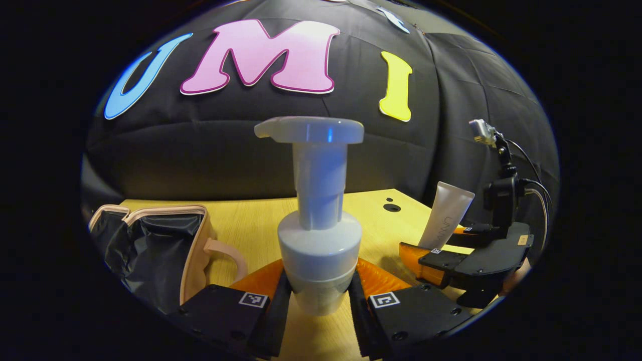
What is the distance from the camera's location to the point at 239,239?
27.5 cm

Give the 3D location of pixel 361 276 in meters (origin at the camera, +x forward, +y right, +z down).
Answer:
(0.094, 0.026, 0.073)

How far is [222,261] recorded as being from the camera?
0.656ft

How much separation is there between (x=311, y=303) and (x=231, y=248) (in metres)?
0.17

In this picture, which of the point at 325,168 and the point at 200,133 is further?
the point at 200,133

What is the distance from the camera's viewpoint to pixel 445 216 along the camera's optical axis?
0.614 feet

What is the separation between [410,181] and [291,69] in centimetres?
61.2

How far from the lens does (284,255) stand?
0.08m

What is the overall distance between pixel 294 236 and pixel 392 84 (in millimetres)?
542

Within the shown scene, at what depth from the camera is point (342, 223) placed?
8.1 cm

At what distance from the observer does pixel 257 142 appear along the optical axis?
34.7cm

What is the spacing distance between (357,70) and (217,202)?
0.57m

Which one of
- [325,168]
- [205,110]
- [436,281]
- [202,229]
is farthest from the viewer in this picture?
[205,110]

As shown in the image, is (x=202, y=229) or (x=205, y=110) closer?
(x=202, y=229)

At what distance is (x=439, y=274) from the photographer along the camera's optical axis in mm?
122

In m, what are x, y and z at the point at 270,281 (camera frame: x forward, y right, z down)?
(0.087, -0.037, 0.075)

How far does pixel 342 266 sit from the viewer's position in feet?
0.24
